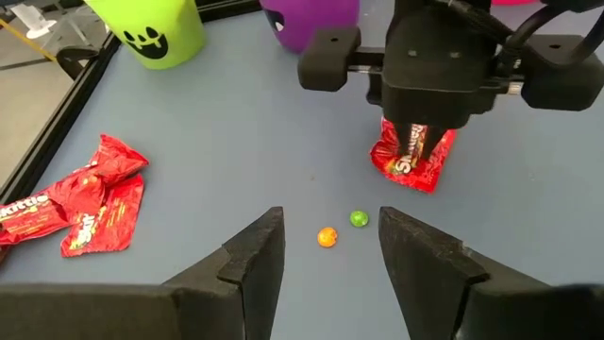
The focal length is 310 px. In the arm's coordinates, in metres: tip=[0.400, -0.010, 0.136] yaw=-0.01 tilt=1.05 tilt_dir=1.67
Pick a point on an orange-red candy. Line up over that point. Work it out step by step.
Orange-red candy: at (327, 234)
Going straight down, the gripper lands at: (354, 324)
Gap right in the picture ≈ -0.015 m
Gap up in the picture ≈ 0.068 m
Picture right, in the arm's axes = (cos(yaw), sin(yaw)) = (cos(-0.01), sin(-0.01)) = (1.000, -0.010)
Picture up, in the arm's axes = (-sin(yaw), cos(yaw)) = (0.010, 1.000)
Move = gap right * picture right + gap up * picture up = -0.015 * (1.000, -0.010) + 0.068 * (0.010, 1.000) = (-0.014, 0.068) m
Target = tip + move = (0.400, -0.010) + (-0.014, 0.068) = (0.386, 0.058) m
Length of the move = sqrt((-0.014)^2 + 0.068^2) = 0.069 m
Lined up already (within 0.02 m)? 0.069 >= 0.02, so no
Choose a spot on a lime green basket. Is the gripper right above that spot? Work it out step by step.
Lime green basket: at (156, 26)
Going straight down, the gripper lands at: (354, 324)
Gap right in the picture ≈ -0.225 m
Gap up in the picture ≈ 0.358 m
Picture right, in the arm's axes = (cos(yaw), sin(yaw)) = (cos(-0.01), sin(-0.01)) = (1.000, -0.010)
Picture up, in the arm's axes = (-sin(yaw), cos(yaw)) = (0.010, 1.000)
Move = gap right * picture right + gap up * picture up = -0.225 * (1.000, -0.010) + 0.358 * (0.010, 1.000) = (-0.221, 0.360) m
Target = tip + move = (0.400, -0.010) + (-0.221, 0.360) = (0.179, 0.350) m
Length of the move = sqrt((-0.221)^2 + 0.360^2) = 0.422 m
Lined up (within 0.02 m)? 0.422 >= 0.02, so no
